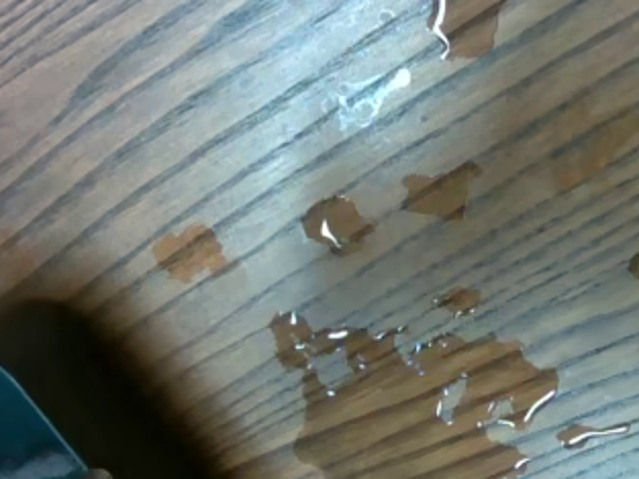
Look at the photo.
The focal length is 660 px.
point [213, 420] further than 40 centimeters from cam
No.
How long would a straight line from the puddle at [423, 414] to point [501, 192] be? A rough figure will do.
7 centimeters.
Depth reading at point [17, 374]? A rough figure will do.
17 centimeters.
